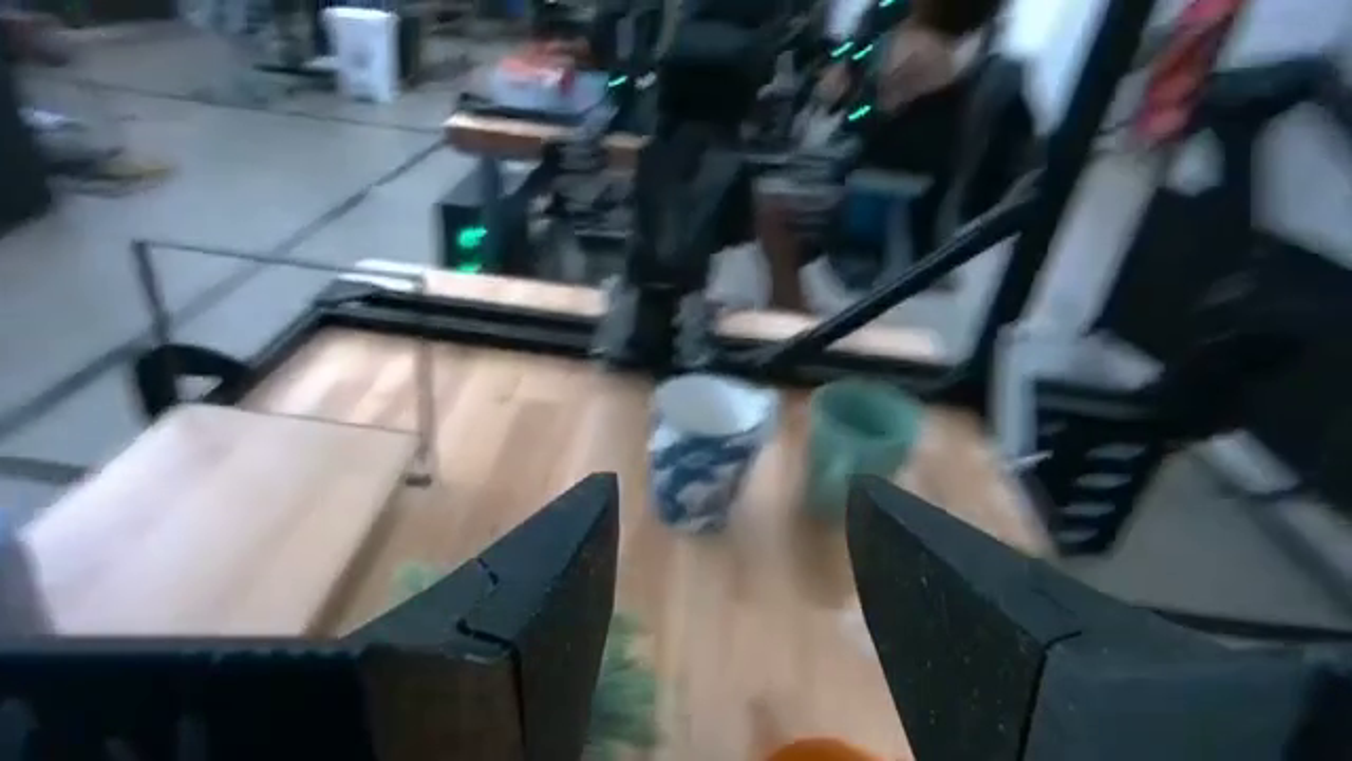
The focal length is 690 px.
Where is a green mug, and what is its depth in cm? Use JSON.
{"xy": [867, 415], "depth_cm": 58.5}
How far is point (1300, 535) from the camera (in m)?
2.132
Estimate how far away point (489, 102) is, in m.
2.084
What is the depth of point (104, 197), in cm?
342.1
